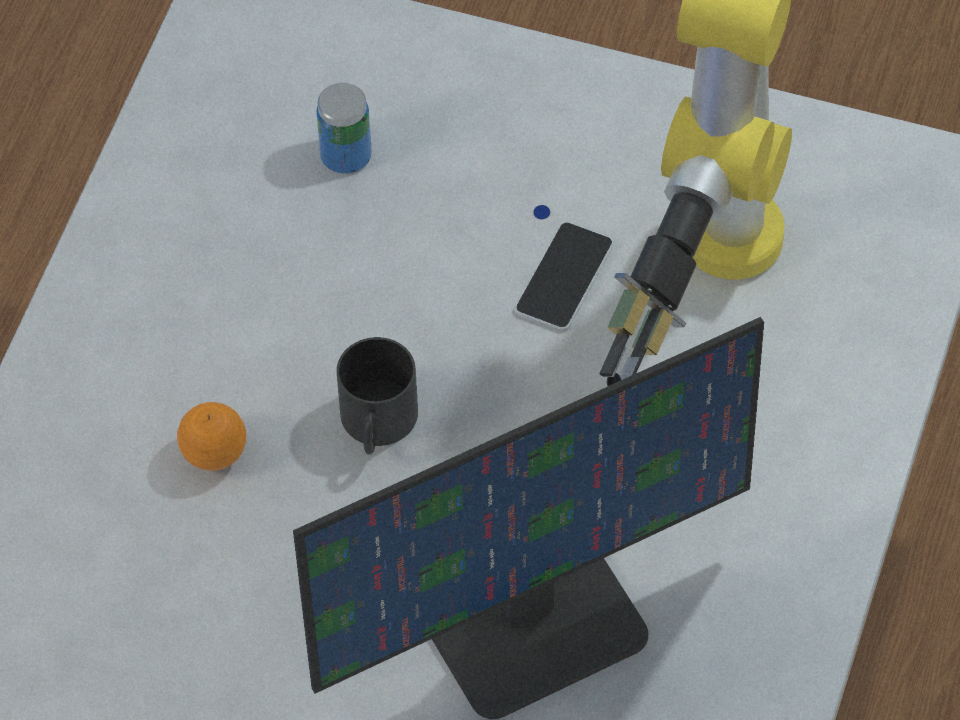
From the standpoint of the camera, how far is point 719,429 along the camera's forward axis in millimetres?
3953

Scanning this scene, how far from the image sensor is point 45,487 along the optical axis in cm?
422.4

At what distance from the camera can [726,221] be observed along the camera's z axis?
14.140 ft

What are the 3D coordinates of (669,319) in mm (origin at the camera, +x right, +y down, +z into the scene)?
(206, -44, 3964)

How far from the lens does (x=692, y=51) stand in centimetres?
552.9

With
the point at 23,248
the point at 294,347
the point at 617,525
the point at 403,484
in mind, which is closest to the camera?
the point at 403,484

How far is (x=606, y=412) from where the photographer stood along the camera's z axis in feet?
12.470

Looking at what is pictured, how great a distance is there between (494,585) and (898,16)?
1868 mm

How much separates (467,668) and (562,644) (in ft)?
0.363

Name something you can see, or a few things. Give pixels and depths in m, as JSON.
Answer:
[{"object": "mug", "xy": [377, 392], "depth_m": 4.283}, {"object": "monitor", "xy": [531, 533], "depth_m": 3.925}]

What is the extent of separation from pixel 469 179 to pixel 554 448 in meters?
0.728

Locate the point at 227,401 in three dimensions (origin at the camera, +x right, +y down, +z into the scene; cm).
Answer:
(-29.7, 4.9, 428.5)

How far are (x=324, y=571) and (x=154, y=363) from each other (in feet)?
2.068

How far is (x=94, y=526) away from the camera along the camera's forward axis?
4.194 m

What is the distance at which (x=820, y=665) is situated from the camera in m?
4.078

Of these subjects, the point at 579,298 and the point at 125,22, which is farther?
the point at 125,22

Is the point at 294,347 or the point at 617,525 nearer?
the point at 617,525

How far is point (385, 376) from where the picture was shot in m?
4.284
